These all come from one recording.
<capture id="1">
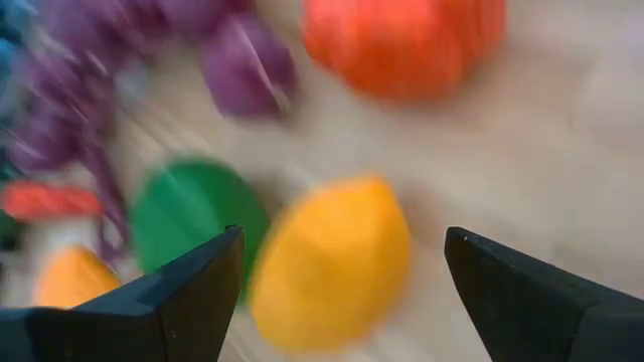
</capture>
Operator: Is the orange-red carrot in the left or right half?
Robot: left
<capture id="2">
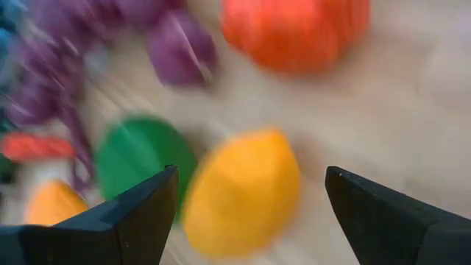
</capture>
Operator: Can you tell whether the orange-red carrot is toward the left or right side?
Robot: left
